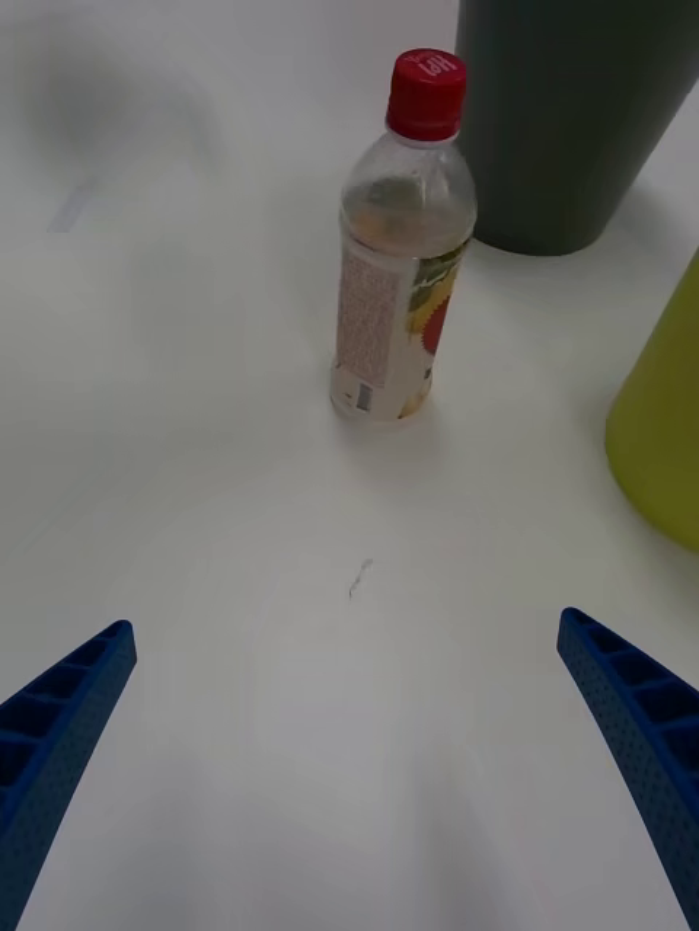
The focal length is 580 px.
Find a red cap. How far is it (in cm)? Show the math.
Location: (428, 90)
Endpoints: (420, 139), (433, 50)
Apparent span = sqrt((433 - 420)^2 + (139 - 50)^2) = 90 px
Real span ≈ 3.4 cm
Depth = focal length * real span / apparent span = 580 * 3.4 / 90 = 21.9 cm
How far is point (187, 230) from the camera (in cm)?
47.2
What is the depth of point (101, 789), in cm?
25.3
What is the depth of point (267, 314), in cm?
42.9
